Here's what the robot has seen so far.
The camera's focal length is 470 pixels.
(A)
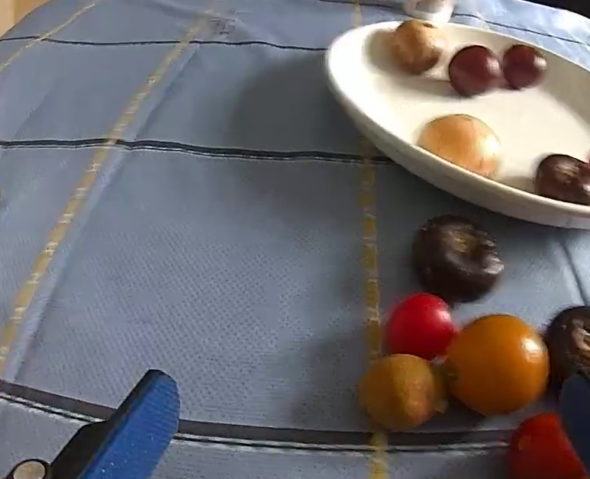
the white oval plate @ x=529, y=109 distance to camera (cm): 32.3
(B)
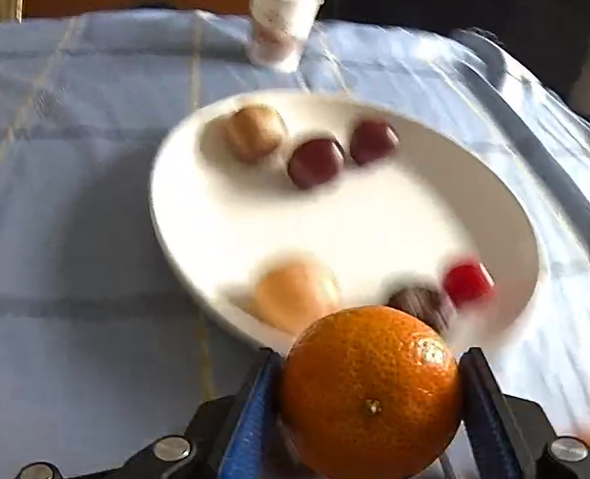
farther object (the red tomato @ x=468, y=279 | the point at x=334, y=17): point at x=334, y=17
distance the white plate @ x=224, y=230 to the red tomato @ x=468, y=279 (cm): 14.9
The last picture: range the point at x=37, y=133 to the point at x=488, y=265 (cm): 35.8
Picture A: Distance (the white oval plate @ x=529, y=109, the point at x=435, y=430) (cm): 27.4
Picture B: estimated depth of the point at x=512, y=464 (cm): 6.6
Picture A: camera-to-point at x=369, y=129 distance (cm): 23.3
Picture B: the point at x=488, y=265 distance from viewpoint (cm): 30.3
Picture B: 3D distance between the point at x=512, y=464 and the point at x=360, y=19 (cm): 130.6
